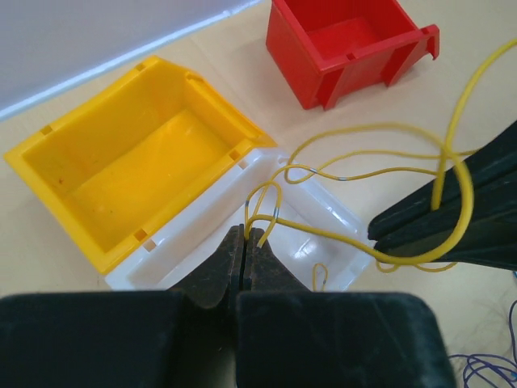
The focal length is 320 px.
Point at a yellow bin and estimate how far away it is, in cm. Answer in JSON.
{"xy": [126, 161], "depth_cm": 31.0}
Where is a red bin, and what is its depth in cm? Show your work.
Position in the image: (333, 48)
Edge pixels: (271, 54), (438, 54)
Size in the image = 438 - 271 = 167 px
Actual size ≈ 19.1 cm
Depth = focal length × actual size / size in the image = 320 × 19.1 / 167 = 36.6 cm
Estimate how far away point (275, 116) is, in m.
0.349
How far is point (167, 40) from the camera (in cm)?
37.1
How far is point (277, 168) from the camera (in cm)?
28.7
